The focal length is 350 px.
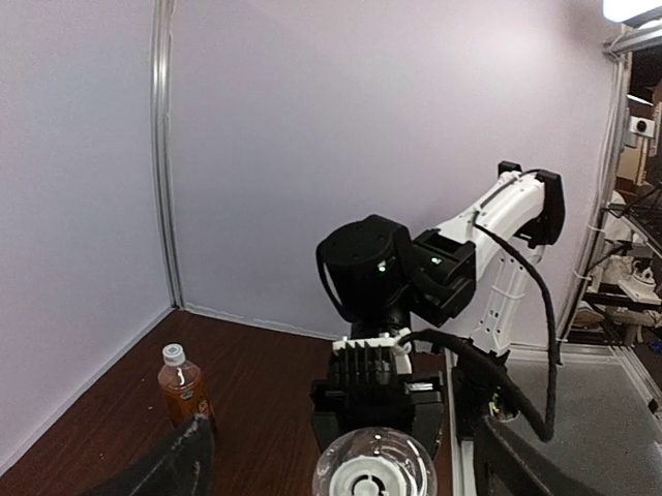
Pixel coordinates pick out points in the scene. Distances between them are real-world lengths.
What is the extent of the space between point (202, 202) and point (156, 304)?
30.1 centimetres

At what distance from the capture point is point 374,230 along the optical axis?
0.895 feet

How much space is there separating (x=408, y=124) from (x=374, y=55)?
0.512 ft

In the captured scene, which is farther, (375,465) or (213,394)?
(213,394)

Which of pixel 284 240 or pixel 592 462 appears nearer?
pixel 592 462

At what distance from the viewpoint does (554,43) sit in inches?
20.10

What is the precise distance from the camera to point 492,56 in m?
0.554

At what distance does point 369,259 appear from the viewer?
249 mm

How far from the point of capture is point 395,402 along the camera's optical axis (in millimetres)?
224

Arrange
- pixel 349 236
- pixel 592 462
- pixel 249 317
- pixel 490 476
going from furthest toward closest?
pixel 249 317
pixel 592 462
pixel 349 236
pixel 490 476

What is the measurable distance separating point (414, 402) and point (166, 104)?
32.90 inches

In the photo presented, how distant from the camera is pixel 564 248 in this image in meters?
0.657

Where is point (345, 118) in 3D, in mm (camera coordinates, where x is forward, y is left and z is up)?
(663, -12, 283)

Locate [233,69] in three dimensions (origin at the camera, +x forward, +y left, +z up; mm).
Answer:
(667, 236, 418)

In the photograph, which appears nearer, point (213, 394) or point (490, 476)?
point (490, 476)

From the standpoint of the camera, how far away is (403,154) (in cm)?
66.6

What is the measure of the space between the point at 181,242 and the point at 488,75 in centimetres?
82.3

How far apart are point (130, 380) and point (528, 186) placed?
0.781m

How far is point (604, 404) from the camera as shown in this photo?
1.842ft

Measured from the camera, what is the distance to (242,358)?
0.713 metres

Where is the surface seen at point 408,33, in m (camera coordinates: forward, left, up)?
(0.574, -0.132, 0.440)

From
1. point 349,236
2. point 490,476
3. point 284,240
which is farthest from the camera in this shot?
point 284,240

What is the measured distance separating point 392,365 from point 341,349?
0.095 ft
